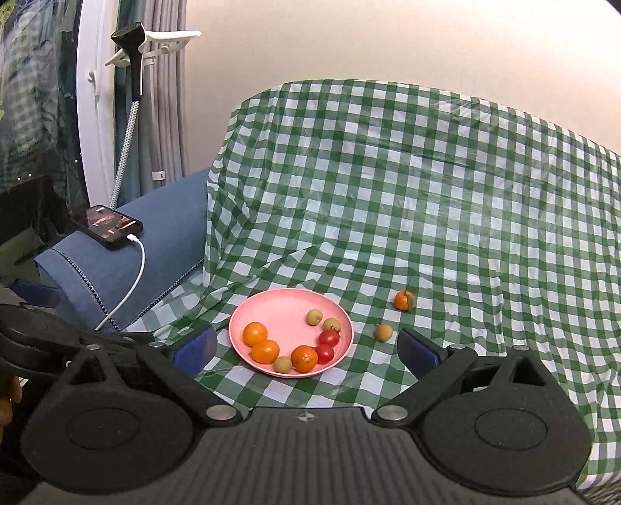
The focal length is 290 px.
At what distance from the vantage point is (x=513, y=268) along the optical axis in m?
0.593

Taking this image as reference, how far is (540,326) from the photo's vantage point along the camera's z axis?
0.460m

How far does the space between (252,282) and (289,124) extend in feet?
1.495

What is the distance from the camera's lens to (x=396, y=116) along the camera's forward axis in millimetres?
680

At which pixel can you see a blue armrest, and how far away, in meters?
(116, 264), 0.367 meters

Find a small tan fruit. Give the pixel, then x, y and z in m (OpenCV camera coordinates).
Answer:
[384, 333], at (0.124, 0.119, 0.457)

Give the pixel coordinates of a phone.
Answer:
(106,227)

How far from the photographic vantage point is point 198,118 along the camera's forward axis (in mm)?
1021

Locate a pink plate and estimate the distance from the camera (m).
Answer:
[280, 310], 0.502 m

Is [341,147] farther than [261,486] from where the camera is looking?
Yes

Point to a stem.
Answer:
(406, 291)

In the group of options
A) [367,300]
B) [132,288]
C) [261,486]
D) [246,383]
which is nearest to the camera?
[261,486]

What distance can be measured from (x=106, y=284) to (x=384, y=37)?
0.957 m

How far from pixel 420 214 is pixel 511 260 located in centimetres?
27.2

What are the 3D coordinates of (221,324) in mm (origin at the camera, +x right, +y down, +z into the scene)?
(-143, 104, 454)

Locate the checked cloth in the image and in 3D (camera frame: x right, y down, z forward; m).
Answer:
(427, 194), at (0.304, -0.171, 0.692)

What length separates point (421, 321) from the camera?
504 millimetres

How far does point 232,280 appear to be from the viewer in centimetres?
57.2

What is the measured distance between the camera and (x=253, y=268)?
61.3cm

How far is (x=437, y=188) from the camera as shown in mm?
686

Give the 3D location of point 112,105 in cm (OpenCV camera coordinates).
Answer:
(-70.7, -55.8, 75.6)

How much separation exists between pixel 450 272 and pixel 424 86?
0.566m

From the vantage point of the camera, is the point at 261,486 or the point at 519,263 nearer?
the point at 261,486
